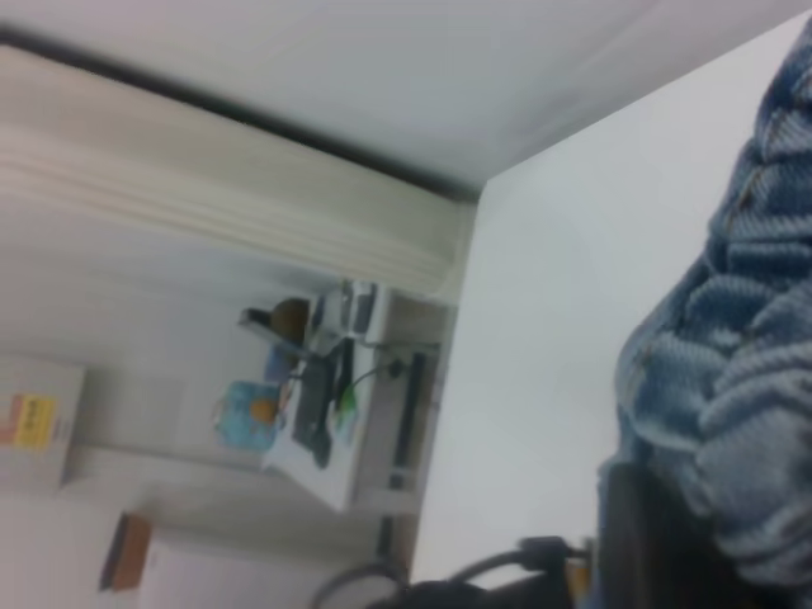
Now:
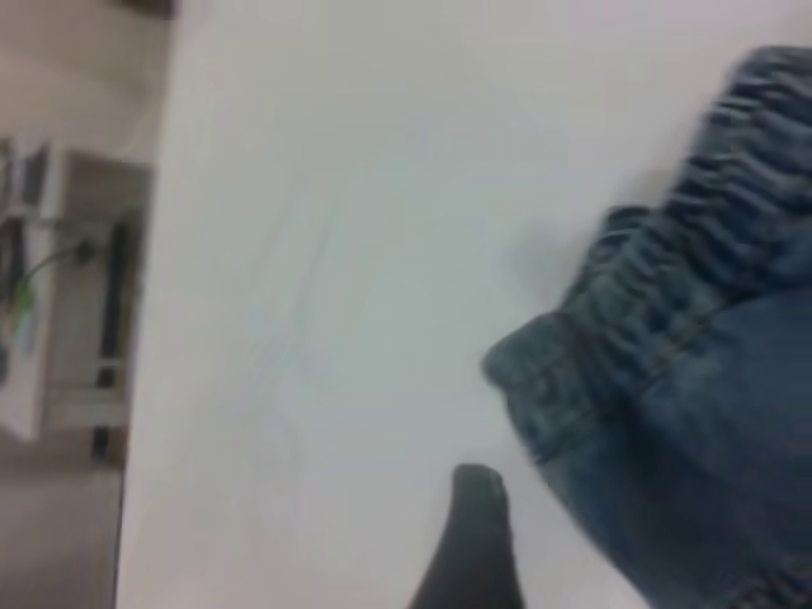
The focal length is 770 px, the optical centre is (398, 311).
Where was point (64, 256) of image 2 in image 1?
[381, 370]
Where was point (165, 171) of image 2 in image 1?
[463, 305]
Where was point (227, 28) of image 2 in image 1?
[512, 213]
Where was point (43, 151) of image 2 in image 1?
[373, 290]
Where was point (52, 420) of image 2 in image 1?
[358, 501]
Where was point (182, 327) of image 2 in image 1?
[465, 411]
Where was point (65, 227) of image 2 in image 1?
[383, 349]
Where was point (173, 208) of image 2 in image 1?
[466, 330]
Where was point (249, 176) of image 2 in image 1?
[518, 309]
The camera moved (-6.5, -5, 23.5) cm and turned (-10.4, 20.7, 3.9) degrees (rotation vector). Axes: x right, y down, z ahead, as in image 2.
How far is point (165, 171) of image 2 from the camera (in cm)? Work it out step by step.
Match in image 1: (463, 305)
Lens distortion: small
Corrected for the turn = (463, 305) rotated by (10.4, -20.7, -3.9) degrees = (171, 164)
Shift in y = 164 - 171 = -7 px, too small to triangulate
Depth by eye: about 63.8 cm
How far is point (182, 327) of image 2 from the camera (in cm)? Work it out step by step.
Match in image 1: (465, 411)
Lens distortion: small
Corrected for the turn = (465, 411) rotated by (10.4, -20.7, -3.9) degrees = (183, 275)
Shift in y = 275 - 327 = -52 px
Pixels from centre = 275 - 311 = -36 px
Depth = (focal length * move down - pixels from centre * move ahead) / shift = (770 * (-5) - (-36) * 23.5) / (-52) = (-3850 - (-846)) / (-52) = -3004 / (-52) = 57.8 cm
